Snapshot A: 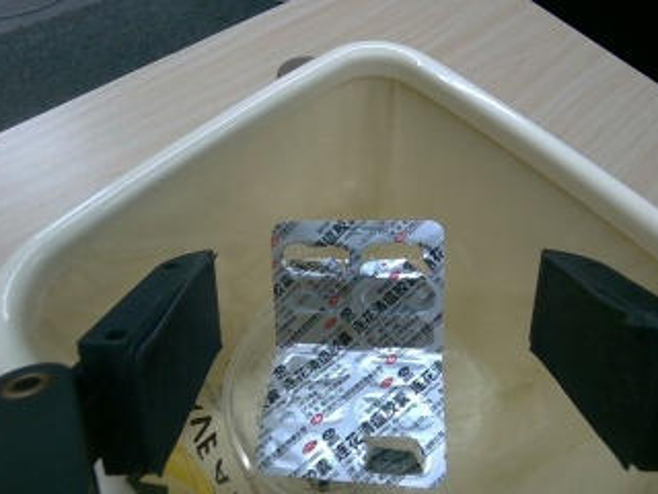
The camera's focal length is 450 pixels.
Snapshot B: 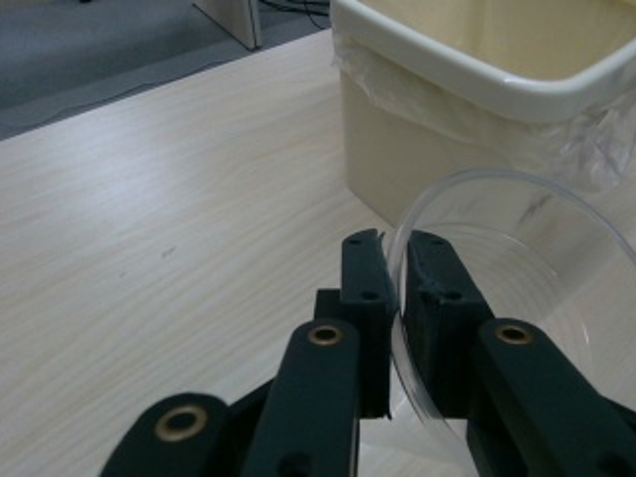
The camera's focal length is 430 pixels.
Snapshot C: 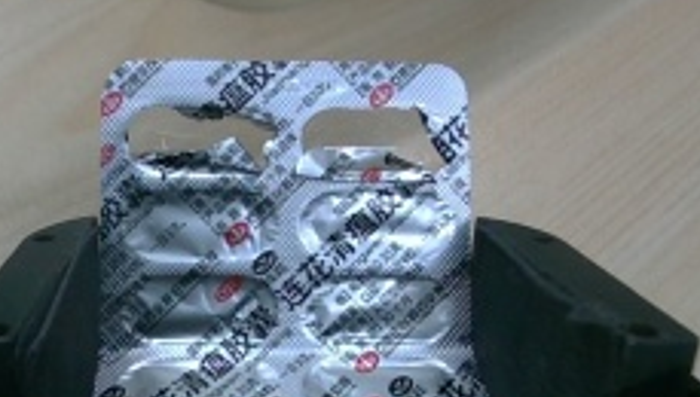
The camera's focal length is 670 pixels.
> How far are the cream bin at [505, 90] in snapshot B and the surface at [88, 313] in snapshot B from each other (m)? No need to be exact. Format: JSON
{"estimate_m": 0.28}
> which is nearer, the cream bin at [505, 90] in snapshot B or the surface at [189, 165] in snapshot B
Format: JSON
{"estimate": "cream bin at [505, 90] in snapshot B"}
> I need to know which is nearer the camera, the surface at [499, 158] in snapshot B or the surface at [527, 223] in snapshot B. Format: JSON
{"estimate": "surface at [527, 223] in snapshot B"}
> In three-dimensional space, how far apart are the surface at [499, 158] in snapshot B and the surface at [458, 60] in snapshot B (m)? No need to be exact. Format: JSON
{"estimate_m": 0.05}
